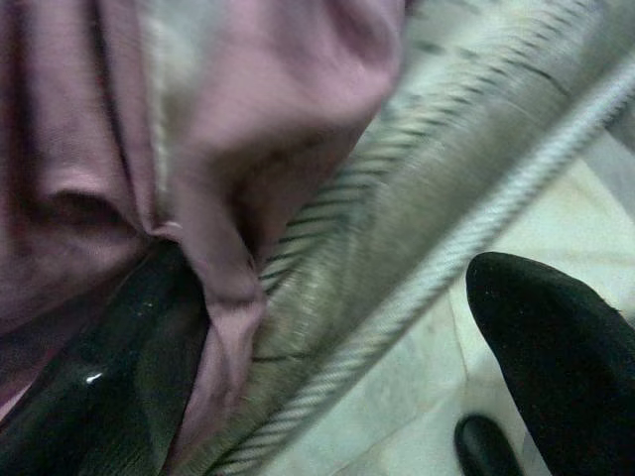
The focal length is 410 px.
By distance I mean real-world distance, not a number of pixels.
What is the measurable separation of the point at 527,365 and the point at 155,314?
0.070 meters

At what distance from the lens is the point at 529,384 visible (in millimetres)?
79

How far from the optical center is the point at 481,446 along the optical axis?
1.699ft

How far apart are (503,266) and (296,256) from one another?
0.152 ft

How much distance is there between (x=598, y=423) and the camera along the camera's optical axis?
6.1 centimetres

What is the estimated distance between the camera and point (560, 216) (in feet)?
2.151

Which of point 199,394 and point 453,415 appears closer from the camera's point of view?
point 199,394

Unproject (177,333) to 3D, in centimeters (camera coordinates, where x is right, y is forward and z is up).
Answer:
(-2.5, 7.0, -1.7)

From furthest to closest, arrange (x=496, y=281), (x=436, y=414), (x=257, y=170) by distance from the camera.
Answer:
(x=436, y=414), (x=496, y=281), (x=257, y=170)

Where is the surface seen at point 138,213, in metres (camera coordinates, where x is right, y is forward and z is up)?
(-0.033, 0.073, 0.004)

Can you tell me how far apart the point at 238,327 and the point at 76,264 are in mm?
33

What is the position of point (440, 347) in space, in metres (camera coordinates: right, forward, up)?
(0.174, 0.579, -0.163)

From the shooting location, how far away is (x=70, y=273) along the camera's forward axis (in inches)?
3.02

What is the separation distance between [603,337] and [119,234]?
3.35 inches

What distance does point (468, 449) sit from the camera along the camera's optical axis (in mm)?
520

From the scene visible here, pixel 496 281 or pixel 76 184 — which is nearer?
pixel 76 184

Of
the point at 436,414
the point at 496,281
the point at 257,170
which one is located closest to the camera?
the point at 257,170

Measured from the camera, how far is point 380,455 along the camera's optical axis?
525mm

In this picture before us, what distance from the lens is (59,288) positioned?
0.253ft

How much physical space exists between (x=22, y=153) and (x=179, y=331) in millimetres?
40

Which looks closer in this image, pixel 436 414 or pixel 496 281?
pixel 496 281

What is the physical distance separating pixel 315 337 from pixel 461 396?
1.727ft

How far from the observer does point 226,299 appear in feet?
0.258
